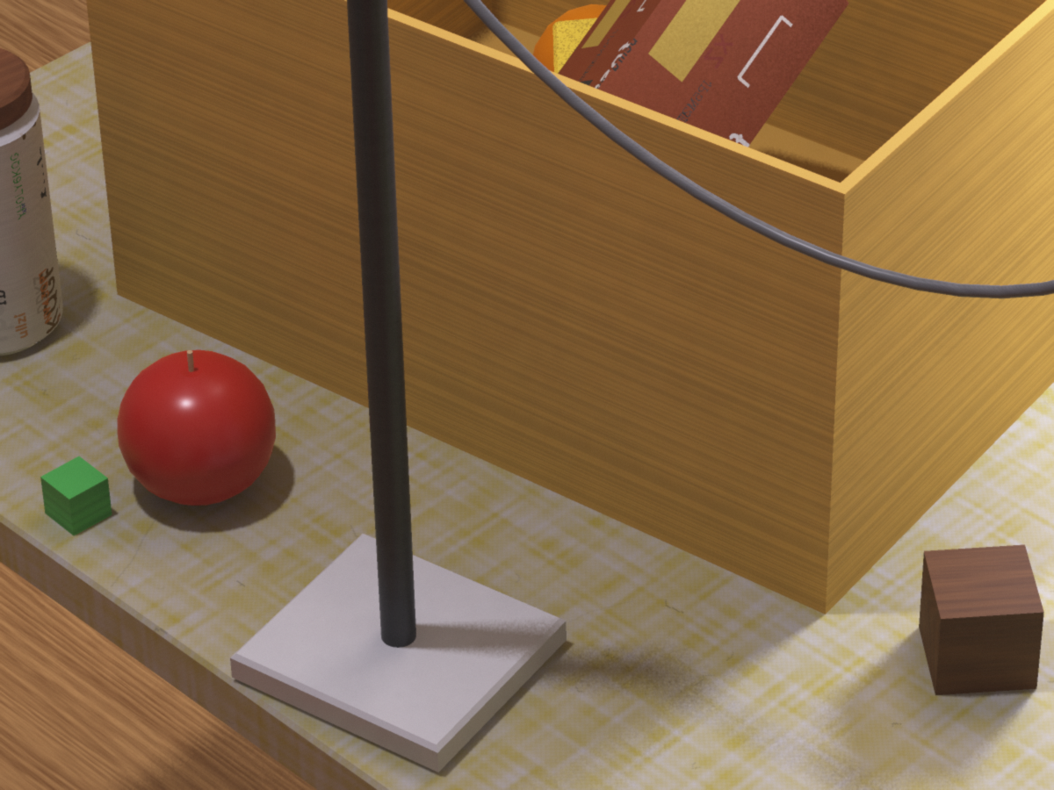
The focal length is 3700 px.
What depth would a depth sensor at the camera report for the cube located at (76, 495)?
162 centimetres.
Determine whether the spot at pixel (711, 220) is positioned at a distance of less than 70 centimetres from the camera. Write 1 for yes and 0 for no.
0
Depth reading at the spot at pixel (455, 394)?
166 centimetres.
depth of the block located at (980, 620)
152 centimetres.
